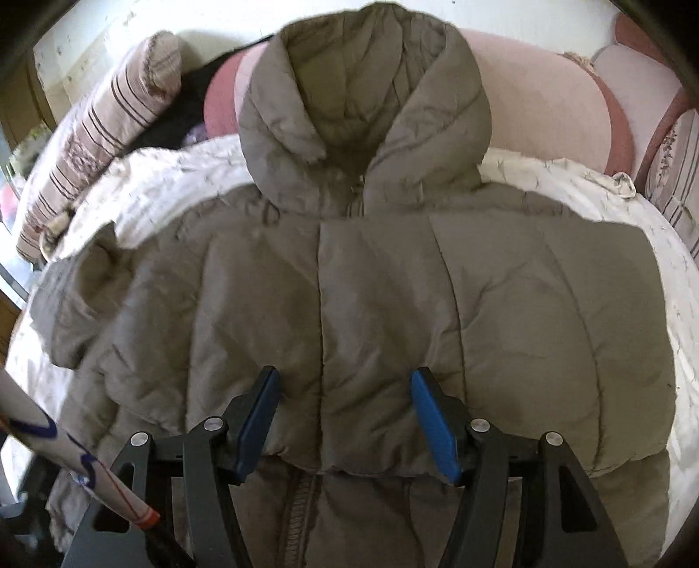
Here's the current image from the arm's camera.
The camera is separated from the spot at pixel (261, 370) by 113 millimetres.
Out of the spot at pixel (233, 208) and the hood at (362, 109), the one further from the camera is the hood at (362, 109).
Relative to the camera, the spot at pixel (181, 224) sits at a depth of 236 millimetres.
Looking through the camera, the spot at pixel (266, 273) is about 140 millimetres away.
